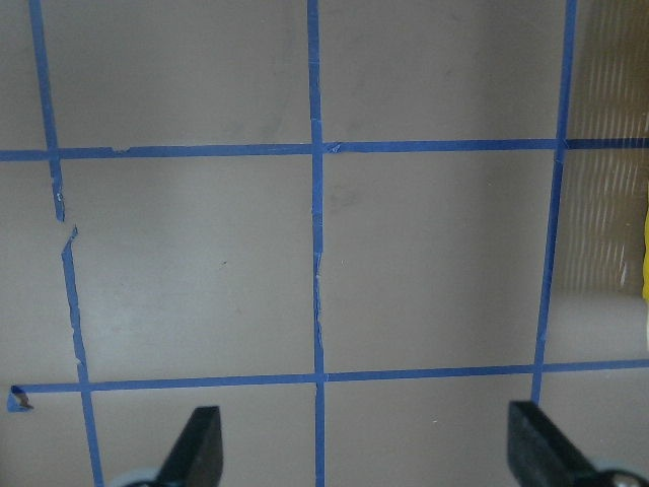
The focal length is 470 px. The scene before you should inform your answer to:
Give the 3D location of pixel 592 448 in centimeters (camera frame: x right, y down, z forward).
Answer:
(31.0, 23.9, 54.6)

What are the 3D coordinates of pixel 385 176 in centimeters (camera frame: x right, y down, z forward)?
(5.8, -6.6, 46.0)

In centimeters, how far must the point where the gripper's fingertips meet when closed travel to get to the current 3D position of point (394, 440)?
40.8

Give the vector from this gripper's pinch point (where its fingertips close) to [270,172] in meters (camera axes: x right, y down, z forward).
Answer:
(-0.066, -0.125, 0.293)

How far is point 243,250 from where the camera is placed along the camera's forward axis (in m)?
0.469

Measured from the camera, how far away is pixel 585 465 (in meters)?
0.111

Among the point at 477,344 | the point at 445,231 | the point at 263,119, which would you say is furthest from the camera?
the point at 477,344

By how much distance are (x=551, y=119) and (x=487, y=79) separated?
75 mm

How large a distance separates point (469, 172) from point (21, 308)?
0.465 metres

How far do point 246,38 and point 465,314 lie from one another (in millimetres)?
347

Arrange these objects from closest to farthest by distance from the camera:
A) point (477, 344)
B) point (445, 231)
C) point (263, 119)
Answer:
point (263, 119) → point (445, 231) → point (477, 344)

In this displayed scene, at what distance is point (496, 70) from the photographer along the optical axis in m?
0.443

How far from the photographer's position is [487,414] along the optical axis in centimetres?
52.7

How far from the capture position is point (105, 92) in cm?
42.8

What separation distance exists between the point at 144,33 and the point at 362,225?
26.5cm

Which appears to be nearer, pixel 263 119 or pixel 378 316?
pixel 263 119

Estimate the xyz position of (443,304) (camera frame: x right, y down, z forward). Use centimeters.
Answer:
(12.2, 6.4, 49.4)

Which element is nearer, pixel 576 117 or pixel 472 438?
pixel 576 117

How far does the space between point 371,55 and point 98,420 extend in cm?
46.6

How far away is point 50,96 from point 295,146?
22.6 cm

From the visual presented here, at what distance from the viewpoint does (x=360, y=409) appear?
0.517 meters

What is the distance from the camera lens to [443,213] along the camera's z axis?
1.547 ft

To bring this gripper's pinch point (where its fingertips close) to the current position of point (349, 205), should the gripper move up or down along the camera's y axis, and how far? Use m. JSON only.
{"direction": "up", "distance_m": 0.095}

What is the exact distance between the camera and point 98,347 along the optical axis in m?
0.484

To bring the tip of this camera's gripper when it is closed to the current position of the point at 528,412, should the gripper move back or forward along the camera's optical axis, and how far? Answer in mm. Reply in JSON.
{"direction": "back", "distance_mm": 26}

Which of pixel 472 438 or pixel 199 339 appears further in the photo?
pixel 472 438

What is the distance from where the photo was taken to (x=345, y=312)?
1.608 feet
